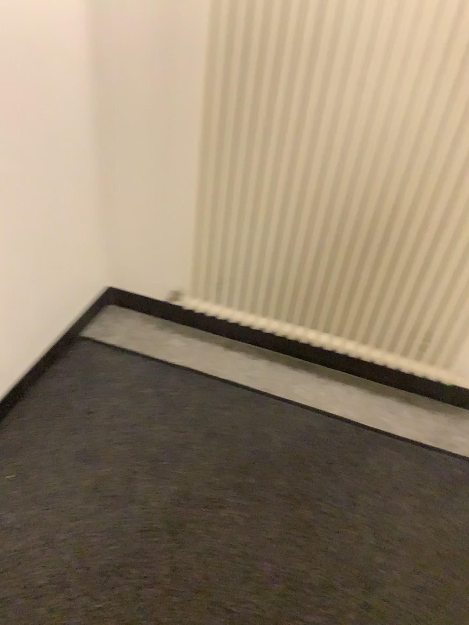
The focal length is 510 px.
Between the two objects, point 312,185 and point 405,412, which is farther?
point 405,412

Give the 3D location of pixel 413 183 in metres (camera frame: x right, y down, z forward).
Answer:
(0.52, -0.35, 1.49)

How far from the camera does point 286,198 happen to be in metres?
1.66

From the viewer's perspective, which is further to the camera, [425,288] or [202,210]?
[202,210]

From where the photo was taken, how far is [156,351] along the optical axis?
2004mm

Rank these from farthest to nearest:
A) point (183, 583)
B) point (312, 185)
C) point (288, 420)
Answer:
point (288, 420), point (312, 185), point (183, 583)

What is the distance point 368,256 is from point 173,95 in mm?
824

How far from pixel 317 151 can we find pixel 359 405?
3.02 feet

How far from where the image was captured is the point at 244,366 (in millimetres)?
1988

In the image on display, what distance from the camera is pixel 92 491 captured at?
4.94 feet

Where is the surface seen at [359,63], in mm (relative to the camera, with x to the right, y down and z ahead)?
(341, -658, 1396)

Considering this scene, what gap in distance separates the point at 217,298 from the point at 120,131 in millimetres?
692

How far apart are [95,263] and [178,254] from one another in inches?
12.4

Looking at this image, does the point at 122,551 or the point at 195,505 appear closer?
the point at 122,551

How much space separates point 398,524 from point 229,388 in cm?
71

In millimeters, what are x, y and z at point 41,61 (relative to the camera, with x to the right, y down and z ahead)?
(-499, -637, 1338)

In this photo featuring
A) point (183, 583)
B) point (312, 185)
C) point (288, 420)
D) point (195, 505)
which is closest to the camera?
point (183, 583)

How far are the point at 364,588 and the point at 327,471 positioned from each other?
14.2 inches

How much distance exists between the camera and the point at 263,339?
210cm

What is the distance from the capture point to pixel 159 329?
2119 millimetres

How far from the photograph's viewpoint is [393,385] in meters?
2.00

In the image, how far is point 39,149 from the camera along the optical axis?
1.42 metres

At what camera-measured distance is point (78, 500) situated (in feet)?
4.84
